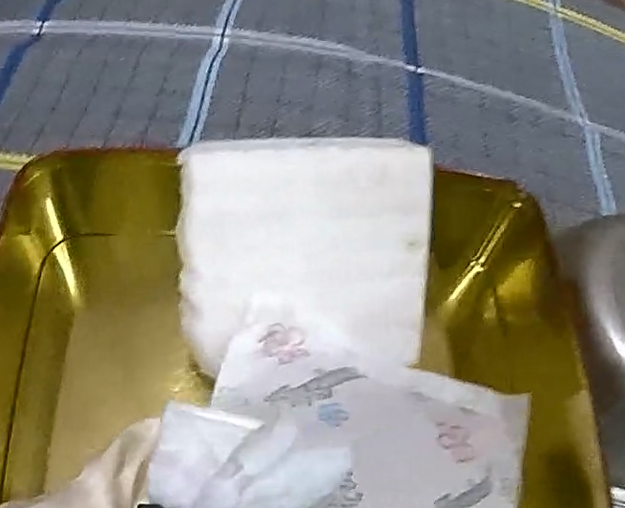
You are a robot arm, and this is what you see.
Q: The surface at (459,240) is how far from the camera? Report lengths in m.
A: Close to 0.219 metres.
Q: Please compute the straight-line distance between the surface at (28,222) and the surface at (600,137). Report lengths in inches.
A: My estimate is 11.8 inches.
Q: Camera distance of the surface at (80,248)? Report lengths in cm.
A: Approximately 20.5 centimetres.
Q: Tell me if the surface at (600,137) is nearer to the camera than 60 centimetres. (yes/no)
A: Yes
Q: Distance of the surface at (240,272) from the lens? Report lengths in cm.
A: Looks like 16.3 centimetres.
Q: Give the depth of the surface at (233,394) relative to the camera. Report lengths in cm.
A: 15.1 centimetres.
